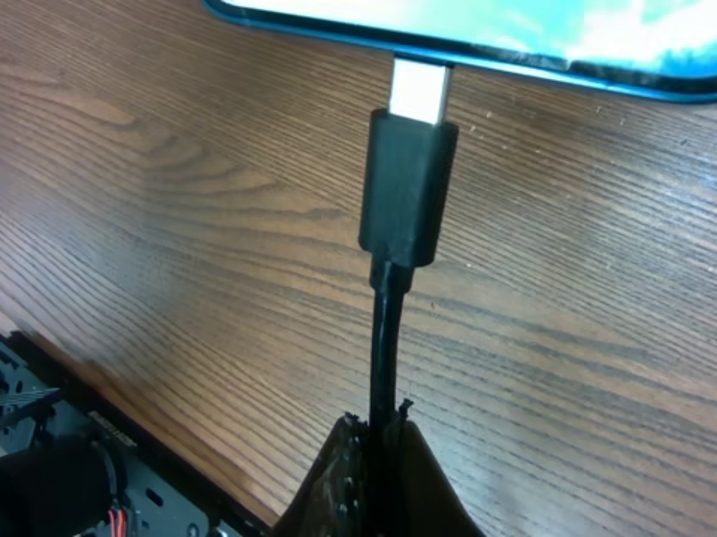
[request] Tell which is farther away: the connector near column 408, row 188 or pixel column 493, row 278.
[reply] pixel column 493, row 278
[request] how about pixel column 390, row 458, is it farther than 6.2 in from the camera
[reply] no
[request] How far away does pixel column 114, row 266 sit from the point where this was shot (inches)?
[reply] Somewhere near 14.7 in.
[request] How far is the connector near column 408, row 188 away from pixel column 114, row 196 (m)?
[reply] approx 0.351 m
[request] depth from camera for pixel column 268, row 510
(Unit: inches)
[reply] Approximately 12.5 in.
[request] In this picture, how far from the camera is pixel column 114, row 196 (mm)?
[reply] I'd estimate 373 mm.
